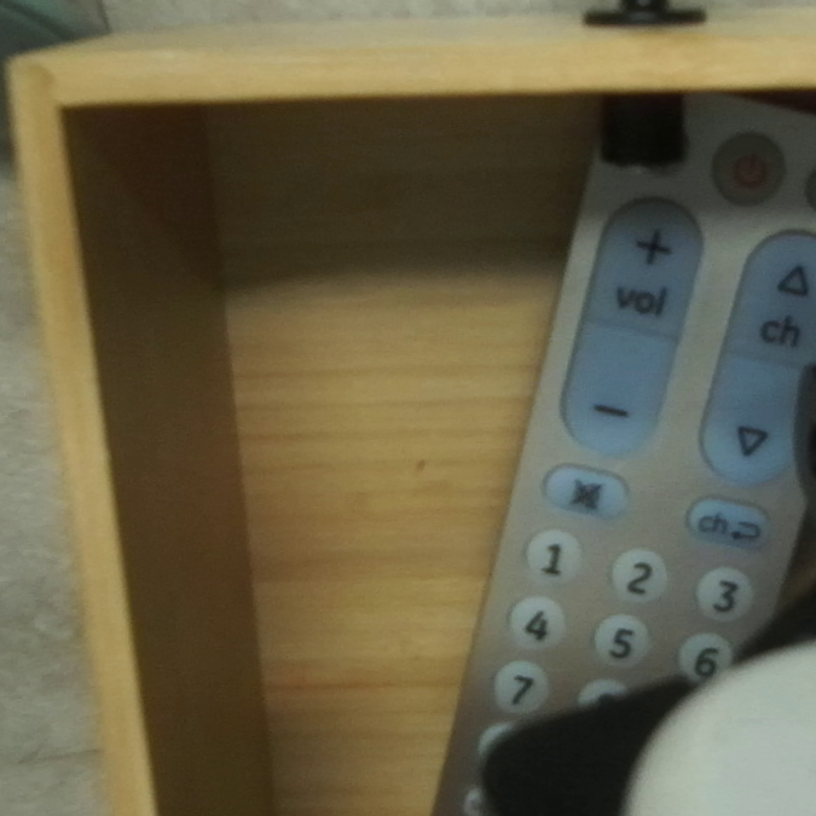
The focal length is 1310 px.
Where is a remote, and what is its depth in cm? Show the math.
Position in the image: (652, 521)
Opposite edges: (515, 482), (790, 552)
Span in pixels = sqrt((790 - 515)^2 + (552 - 482)^2) = 284 px
True span: about 4.8 cm
Distance = focal length * true span / span in pixels = 1310 * 4.8 / 284 = 22.1 cm
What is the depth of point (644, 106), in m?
0.194
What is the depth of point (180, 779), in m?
0.205
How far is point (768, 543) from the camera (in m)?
0.220
